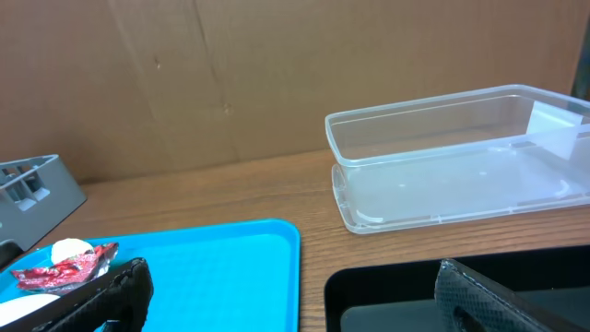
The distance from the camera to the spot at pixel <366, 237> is thirty-eight centimetres.
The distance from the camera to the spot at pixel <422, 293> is twenty-eight centimetres.
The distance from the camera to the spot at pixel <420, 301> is twenty-eight centimetres.
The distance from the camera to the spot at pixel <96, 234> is forty-nine centimetres.
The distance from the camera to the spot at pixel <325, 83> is fifty-eight centimetres.
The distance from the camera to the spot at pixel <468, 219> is thirty-seven centimetres.
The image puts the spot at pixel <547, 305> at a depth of twenty-six centimetres.
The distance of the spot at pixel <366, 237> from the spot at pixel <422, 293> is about eleven centimetres.
